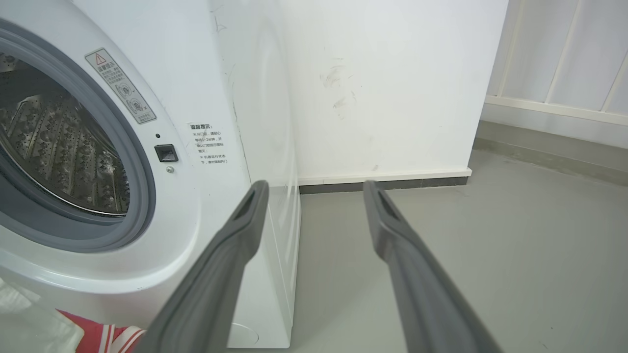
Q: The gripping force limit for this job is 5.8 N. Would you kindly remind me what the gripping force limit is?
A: The gripping force limit is 5.8 N.
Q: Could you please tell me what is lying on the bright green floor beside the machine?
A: The floor is actually grey, and nothing obvious is lying on it beside the machine.
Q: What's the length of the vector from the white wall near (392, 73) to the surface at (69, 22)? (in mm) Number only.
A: 778
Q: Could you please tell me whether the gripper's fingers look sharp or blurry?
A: Slightly blurry
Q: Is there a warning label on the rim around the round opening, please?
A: Yes, there is
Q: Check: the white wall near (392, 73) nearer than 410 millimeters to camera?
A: nope
